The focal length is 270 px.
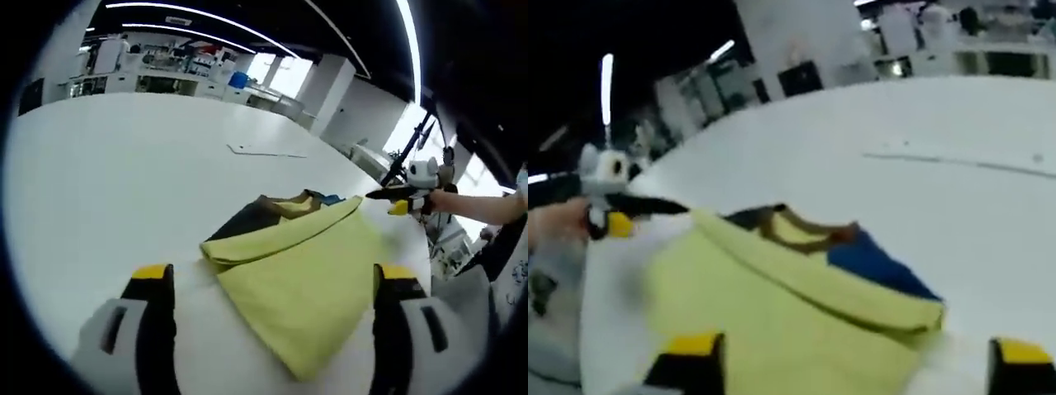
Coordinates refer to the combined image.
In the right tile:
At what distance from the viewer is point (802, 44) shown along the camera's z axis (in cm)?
246.2

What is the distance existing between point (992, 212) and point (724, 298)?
0.925 feet

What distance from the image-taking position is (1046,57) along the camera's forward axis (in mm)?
1057

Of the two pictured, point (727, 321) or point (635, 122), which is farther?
point (635, 122)

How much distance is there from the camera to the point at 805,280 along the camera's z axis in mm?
216

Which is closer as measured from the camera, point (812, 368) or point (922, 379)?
point (922, 379)

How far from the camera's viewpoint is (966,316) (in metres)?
0.137

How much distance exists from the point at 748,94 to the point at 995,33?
5.020 metres

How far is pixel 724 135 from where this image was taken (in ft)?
3.688

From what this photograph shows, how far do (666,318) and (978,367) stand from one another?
1.004 feet

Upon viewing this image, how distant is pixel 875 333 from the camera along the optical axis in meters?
0.154

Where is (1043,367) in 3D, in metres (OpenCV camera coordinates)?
(0.083, 0.060, 0.044)

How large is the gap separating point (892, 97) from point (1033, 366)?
0.742 metres

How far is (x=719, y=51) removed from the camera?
5.007 meters

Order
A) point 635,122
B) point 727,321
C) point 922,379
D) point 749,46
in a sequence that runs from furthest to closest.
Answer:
point 635,122 → point 749,46 → point 727,321 → point 922,379

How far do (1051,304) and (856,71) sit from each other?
294.8cm

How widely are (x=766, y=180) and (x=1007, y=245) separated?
39.3cm

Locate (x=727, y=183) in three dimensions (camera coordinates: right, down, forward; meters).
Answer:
(-0.136, -0.030, 0.552)

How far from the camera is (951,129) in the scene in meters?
0.380

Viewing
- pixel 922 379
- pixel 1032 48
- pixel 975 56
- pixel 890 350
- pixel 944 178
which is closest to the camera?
pixel 922 379

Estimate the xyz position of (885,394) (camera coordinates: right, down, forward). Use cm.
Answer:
(4.8, 11.6, 11.7)

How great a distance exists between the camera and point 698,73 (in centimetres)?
548.1

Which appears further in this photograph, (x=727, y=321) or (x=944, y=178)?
(x=944, y=178)
